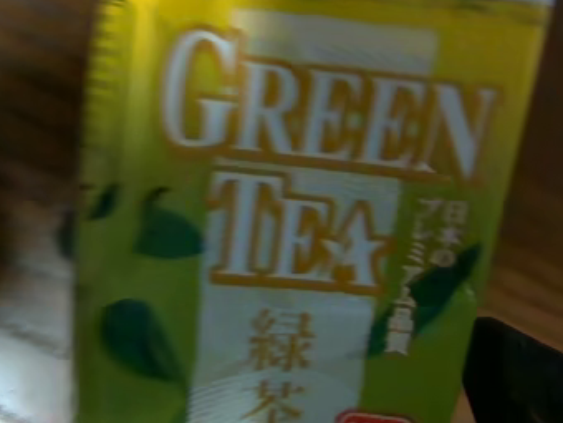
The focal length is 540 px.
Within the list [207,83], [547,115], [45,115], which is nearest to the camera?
[207,83]

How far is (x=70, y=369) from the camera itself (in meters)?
0.110

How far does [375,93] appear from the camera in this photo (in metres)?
0.077

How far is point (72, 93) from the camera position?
0.094 metres

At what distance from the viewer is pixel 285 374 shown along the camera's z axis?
8.5 centimetres

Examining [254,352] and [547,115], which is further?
[547,115]

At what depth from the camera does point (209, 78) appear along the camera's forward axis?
2.87 inches

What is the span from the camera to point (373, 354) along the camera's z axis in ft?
0.284

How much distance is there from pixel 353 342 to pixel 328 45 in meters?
0.044

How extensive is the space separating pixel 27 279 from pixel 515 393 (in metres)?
0.087

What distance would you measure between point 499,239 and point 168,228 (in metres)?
0.082

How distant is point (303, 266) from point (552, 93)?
0.244ft

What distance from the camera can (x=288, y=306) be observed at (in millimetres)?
82

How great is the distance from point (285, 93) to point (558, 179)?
80 mm

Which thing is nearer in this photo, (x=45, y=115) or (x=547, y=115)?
(x=45, y=115)

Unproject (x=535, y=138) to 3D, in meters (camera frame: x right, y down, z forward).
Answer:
(0.053, -0.016, 0.125)

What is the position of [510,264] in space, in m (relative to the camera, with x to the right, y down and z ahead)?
(0.050, 0.011, 0.132)

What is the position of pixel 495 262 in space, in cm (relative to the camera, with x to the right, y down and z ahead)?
(4.6, 1.1, 13.1)

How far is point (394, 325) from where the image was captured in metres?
0.086

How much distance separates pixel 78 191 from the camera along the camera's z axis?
0.327 ft

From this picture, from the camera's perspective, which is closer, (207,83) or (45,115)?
(207,83)

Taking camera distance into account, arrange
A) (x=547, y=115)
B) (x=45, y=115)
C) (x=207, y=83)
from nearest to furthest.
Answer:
1. (x=207, y=83)
2. (x=45, y=115)
3. (x=547, y=115)
